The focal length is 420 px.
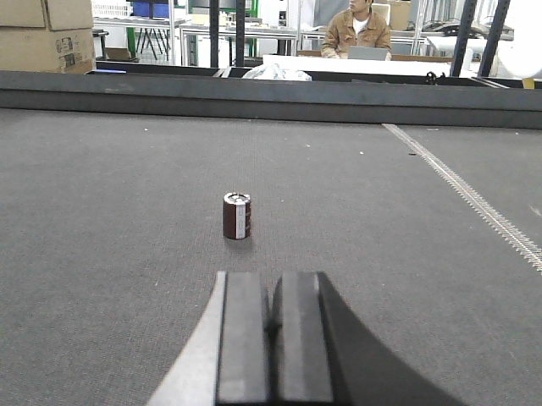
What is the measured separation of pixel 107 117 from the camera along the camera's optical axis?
0.839 metres

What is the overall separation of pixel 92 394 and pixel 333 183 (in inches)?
15.81

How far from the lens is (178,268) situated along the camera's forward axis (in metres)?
0.384

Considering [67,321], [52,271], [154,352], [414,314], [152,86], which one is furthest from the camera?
[152,86]

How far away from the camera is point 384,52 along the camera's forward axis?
278.8 cm

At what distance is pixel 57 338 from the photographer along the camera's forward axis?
0.300 m

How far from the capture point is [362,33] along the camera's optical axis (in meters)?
2.953

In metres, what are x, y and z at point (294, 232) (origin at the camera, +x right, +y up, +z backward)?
(0.026, -0.047, -0.456)

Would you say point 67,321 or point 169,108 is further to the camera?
point 169,108

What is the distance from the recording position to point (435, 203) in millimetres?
540

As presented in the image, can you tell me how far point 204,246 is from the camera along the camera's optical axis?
16.56 inches

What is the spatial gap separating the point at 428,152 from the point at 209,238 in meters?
0.463

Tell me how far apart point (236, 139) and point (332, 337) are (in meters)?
0.681

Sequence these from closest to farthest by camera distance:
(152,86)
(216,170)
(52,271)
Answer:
(52,271)
(216,170)
(152,86)

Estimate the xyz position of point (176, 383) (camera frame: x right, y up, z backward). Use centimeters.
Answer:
(-1.7, -3.6, -7.7)

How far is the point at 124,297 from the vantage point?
0.345 m

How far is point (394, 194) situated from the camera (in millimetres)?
559

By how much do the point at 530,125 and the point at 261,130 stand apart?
1.899ft

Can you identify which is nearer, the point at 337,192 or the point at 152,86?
the point at 337,192

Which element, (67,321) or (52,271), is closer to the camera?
(67,321)

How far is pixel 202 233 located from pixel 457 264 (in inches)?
10.17

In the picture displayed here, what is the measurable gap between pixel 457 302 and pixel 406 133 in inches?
20.72

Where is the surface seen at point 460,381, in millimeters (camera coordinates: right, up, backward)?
(126, -129, -282)
